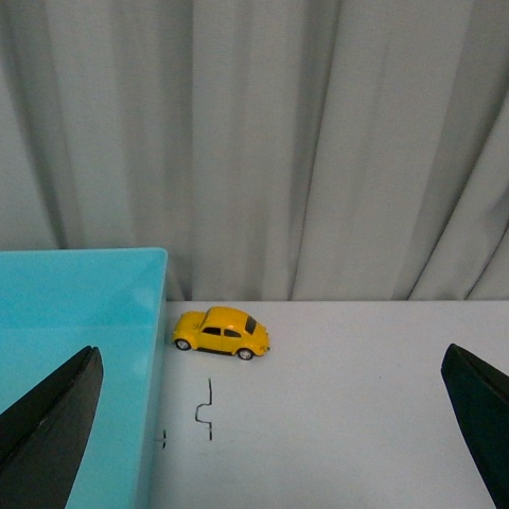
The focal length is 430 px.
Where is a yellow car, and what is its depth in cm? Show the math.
Pixel: (222, 329)
Opposite edges: (177, 324), (268, 338)
Span in pixels = √((268 - 177)² + (338 - 324)²) = 92 px
Real span ≈ 10.0 cm
Depth = focal length × real span / span in pixels = 430 × 10.0 / 92 = 46.7 cm
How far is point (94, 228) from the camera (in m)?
0.472
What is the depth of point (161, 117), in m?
0.414
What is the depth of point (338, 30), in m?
0.365
